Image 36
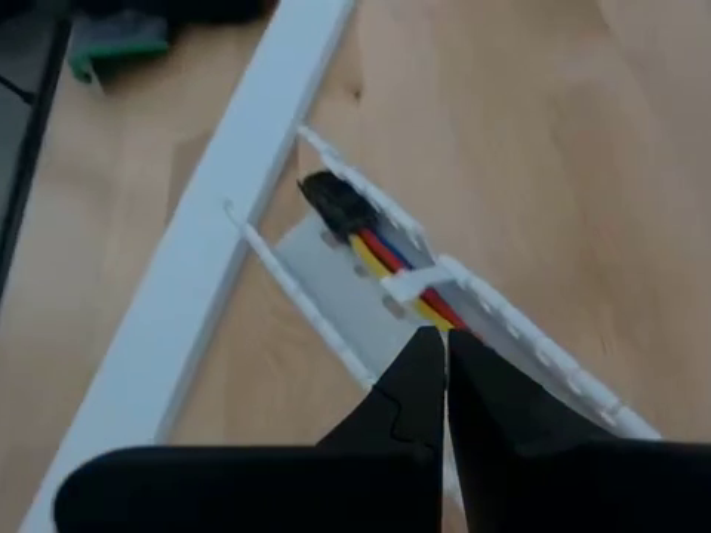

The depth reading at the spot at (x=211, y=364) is 23.4 centimetres.
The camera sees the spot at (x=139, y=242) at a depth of 28.6 centimetres.
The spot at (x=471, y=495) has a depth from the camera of 7.9 centimetres.
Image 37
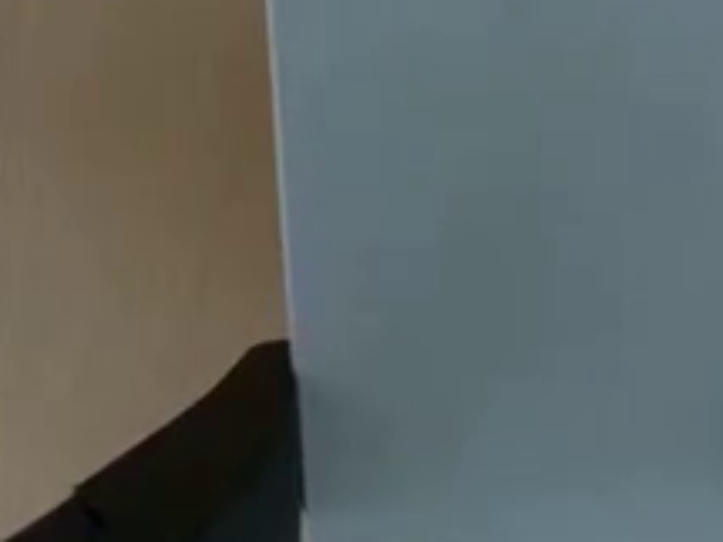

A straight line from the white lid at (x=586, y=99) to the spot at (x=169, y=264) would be 7.3 centimetres long.
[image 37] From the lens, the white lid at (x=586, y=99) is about 8.5 centimetres away.
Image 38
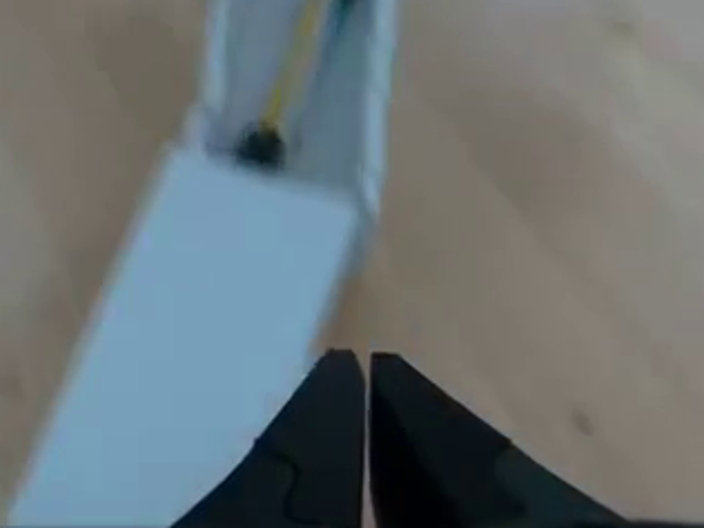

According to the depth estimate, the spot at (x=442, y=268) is 24.2 centimetres from the camera.
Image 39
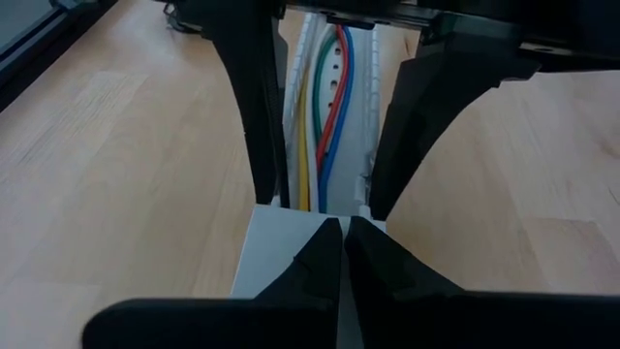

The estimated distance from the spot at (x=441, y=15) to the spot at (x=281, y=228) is 8.6 centimetres.
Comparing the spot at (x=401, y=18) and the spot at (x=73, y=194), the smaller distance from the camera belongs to the spot at (x=401, y=18).
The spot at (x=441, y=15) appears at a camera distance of 9.6 centimetres.
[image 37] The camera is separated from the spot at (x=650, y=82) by 8.4 centimetres.
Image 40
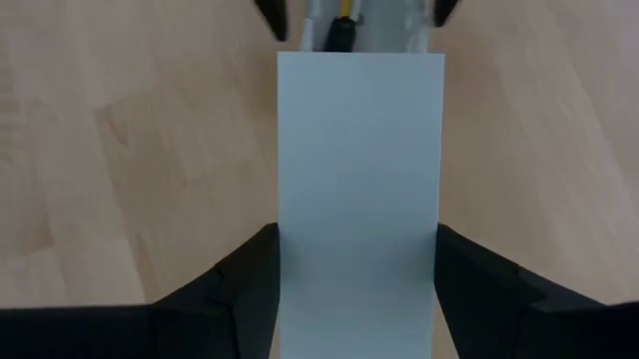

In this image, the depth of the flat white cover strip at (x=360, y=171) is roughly 9.7 centimetres.
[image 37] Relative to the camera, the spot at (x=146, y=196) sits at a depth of 14.0 centimetres.
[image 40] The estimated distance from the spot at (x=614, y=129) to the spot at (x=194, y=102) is 22.2 centimetres.
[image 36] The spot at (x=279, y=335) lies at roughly 22.7 centimetres from the camera.
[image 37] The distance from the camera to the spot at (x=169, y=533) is 6.9 centimetres.
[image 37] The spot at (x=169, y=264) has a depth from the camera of 14.3 centimetres.
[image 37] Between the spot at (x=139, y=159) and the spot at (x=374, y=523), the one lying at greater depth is the spot at (x=139, y=159).
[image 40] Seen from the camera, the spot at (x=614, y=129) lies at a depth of 16.4 centimetres.
